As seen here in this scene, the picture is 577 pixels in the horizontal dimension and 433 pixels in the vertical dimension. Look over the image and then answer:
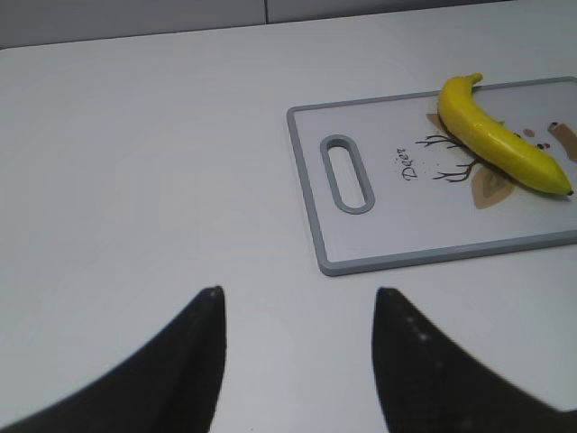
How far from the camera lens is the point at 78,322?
0.36 metres

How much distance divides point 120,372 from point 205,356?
2.3 cm

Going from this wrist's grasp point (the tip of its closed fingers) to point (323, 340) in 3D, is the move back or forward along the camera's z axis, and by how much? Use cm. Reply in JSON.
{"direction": "forward", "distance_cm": 22.8}

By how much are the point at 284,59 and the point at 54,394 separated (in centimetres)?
46.0

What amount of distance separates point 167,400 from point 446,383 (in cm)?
4.6

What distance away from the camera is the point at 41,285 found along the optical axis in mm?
385

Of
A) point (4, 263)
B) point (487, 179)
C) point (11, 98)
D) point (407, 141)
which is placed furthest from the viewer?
point (11, 98)

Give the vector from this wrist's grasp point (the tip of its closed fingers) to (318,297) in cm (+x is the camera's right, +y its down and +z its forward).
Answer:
(2.1, 4.7, 25.2)

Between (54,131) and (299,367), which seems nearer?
(299,367)

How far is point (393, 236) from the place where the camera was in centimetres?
40.2

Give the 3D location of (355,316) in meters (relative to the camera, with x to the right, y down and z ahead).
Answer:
(0.053, 0.093, 0.361)

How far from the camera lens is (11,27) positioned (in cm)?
61.2

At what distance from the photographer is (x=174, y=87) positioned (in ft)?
1.84

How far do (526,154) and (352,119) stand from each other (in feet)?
0.60

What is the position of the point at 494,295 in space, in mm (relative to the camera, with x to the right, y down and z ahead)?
(170, 77, 372)

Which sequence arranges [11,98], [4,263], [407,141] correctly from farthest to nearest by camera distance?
1. [11,98]
2. [407,141]
3. [4,263]

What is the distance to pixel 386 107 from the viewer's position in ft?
1.70

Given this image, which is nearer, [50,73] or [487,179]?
[487,179]

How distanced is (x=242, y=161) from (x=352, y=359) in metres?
0.23

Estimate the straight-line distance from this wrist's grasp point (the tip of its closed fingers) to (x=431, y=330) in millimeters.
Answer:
38

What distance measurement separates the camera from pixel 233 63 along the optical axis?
594mm

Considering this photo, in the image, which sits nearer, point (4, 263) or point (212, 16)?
point (4, 263)

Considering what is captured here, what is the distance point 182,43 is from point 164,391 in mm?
626

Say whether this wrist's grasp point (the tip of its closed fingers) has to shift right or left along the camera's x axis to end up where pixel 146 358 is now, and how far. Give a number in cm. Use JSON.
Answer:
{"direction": "left", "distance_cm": 2.9}

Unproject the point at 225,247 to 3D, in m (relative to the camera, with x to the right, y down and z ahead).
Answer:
(-0.060, 0.041, 0.406)

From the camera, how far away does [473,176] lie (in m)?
0.45

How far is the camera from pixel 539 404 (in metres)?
0.07
